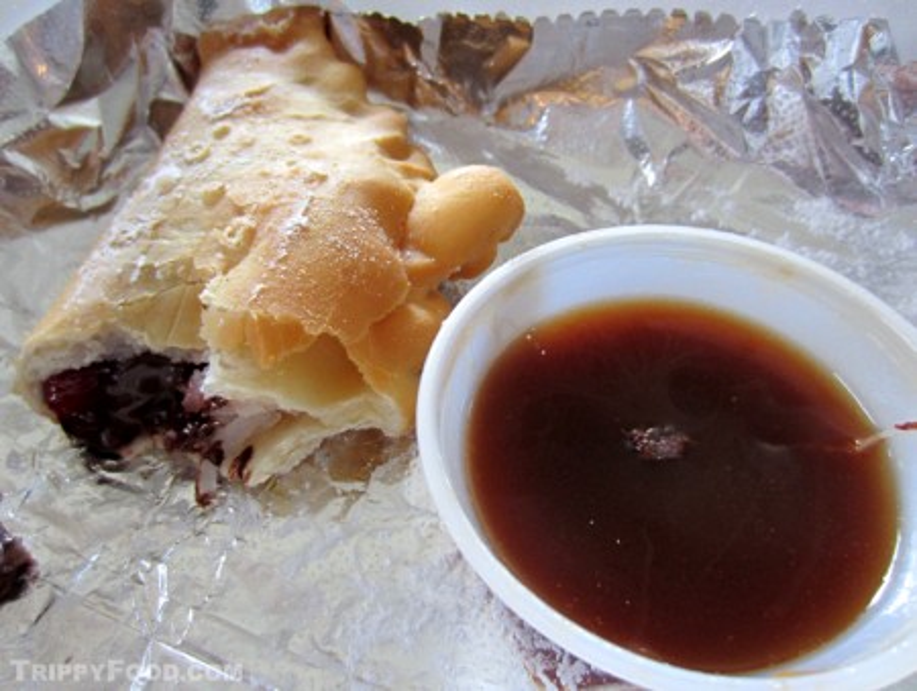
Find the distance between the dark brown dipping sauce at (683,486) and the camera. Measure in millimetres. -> 197 millimetres
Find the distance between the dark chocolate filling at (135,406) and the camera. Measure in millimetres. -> 240 millimetres
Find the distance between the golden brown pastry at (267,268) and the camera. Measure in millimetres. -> 224 millimetres
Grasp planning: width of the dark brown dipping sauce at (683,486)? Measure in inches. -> 2.5 inches
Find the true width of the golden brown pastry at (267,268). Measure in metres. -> 0.077 metres
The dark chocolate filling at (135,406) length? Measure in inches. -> 1.2 inches
